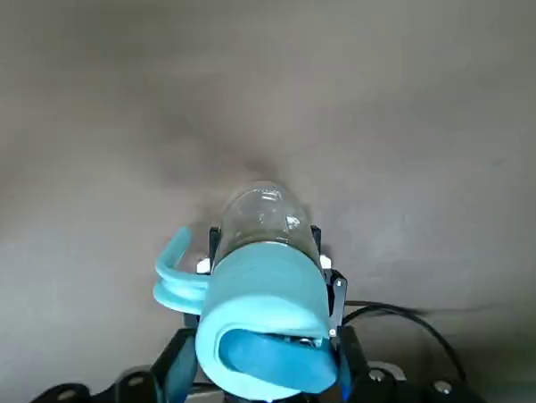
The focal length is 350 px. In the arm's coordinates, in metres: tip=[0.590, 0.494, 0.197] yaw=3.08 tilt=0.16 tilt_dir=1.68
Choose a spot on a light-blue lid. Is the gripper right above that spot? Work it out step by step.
Light-blue lid: pixel (262, 305)
Where the gripper would land: (267, 337)
Gap right in the picture ≈ -0.001 m
Gap up in the picture ≈ 0.025 m
Picture right, in the arm's axes = (cos(yaw), sin(yaw)) = (cos(3.08), sin(3.08)) = (-0.998, 0.062)
Picture up, in the arm's axes = (-sin(yaw), cos(yaw)) = (-0.062, -0.998)
Move = gap right × picture right + gap up × picture up = -0.001 × (-0.998, 0.062) + 0.025 × (-0.062, -0.998) = (-0.001, -0.025) m
Target = tip + move = (0.590, 0.494) + (-0.001, -0.025) = (0.589, 0.469) m
Distance to move = √((-0.001)² + (-0.025)²) = 0.025 m
Lined up (within 0.02 m)? 0.025 ≥ 0.02, so no
